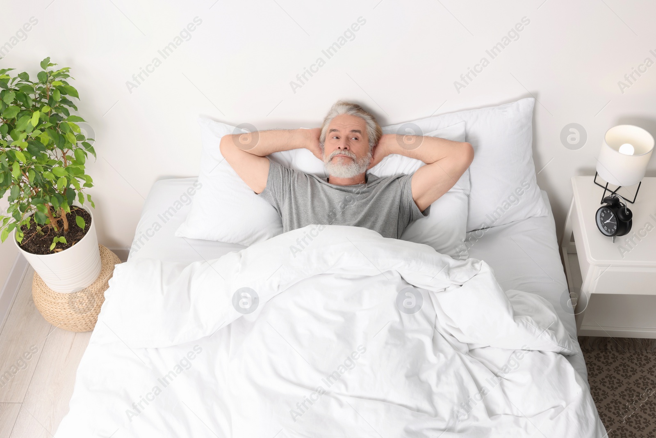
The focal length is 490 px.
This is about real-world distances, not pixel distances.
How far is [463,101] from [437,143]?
24 centimetres

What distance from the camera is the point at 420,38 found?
66.8 inches

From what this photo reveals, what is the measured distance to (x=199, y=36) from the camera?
68.5 inches

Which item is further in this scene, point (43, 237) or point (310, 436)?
point (43, 237)

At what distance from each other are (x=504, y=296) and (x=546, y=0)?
974mm

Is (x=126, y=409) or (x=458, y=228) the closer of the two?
(x=126, y=409)

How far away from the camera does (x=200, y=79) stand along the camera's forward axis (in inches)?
72.7

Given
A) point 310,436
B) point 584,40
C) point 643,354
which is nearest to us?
point 310,436

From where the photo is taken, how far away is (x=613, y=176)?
167cm

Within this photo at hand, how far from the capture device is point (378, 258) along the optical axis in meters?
1.39

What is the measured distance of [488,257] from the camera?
1.80 meters

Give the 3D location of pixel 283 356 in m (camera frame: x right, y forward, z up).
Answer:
(-0.12, 1.31, -0.37)

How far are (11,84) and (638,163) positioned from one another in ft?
6.96

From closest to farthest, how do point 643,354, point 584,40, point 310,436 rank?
point 310,436, point 584,40, point 643,354

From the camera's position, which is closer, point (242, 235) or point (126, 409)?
point (126, 409)

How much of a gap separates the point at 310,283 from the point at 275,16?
92 cm

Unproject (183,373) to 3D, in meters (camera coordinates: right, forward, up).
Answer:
(-0.40, 1.37, -0.43)

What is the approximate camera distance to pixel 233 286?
1403 millimetres

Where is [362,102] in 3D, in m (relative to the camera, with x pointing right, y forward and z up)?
(0.13, 1.87, 0.44)

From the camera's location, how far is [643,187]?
1850 mm

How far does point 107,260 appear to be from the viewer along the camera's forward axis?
85.8 inches

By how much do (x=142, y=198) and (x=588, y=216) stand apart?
1.84 metres

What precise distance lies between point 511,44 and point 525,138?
0.35 metres
